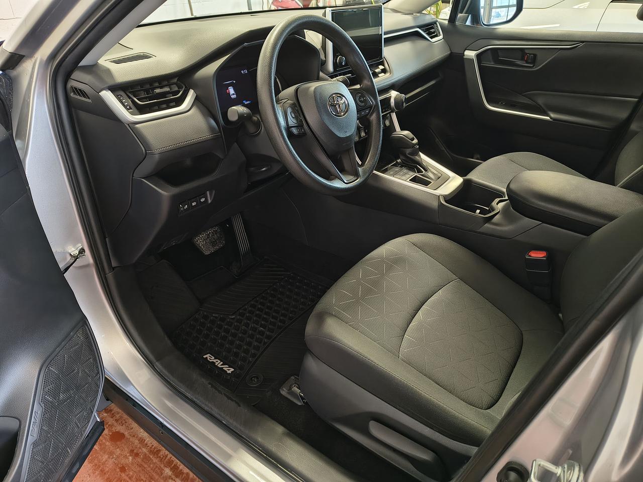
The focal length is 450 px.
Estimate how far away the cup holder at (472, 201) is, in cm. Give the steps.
Edges: (438, 200), (507, 200)
True size: about 19.1 cm
Size in the image = 507 - 438 = 69 px
Distance from the camera = focal length * true size / size in the image = 450 * 19.1 / 69 = 124.6 cm
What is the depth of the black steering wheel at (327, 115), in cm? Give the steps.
Edges: (288, 17), (347, 194)
True size: about 39.6 cm
Size in the image = sqrt((347 - 288)^2 + (194 - 17)^2) = 187 px
Distance from the camera = focal length * true size / size in the image = 450 * 39.6 / 187 = 95.3 cm
